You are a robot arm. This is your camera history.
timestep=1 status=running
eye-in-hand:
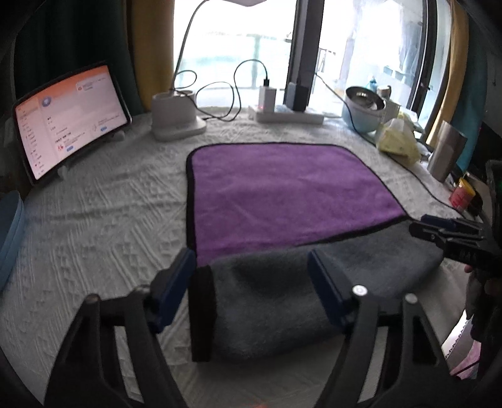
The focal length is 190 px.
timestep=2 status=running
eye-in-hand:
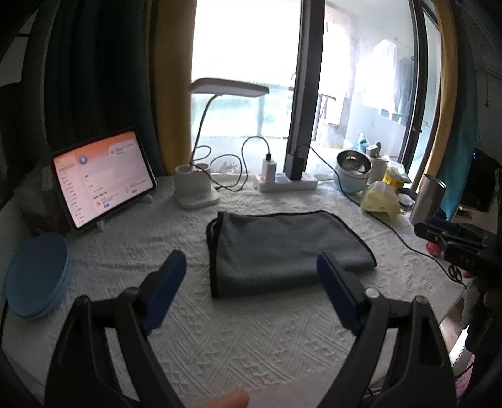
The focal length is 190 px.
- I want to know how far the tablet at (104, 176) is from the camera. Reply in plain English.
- Approximately 338 millimetres.
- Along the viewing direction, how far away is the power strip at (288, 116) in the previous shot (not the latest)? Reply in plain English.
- 411 millimetres from the camera.
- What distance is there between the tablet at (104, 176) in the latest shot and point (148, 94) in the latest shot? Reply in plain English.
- approx 223 millimetres
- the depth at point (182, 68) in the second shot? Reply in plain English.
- Depth: 359 millimetres.
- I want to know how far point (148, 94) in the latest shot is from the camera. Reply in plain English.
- Estimated at 371 millimetres.
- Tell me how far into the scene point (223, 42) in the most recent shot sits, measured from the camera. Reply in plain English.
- Around 446 millimetres.
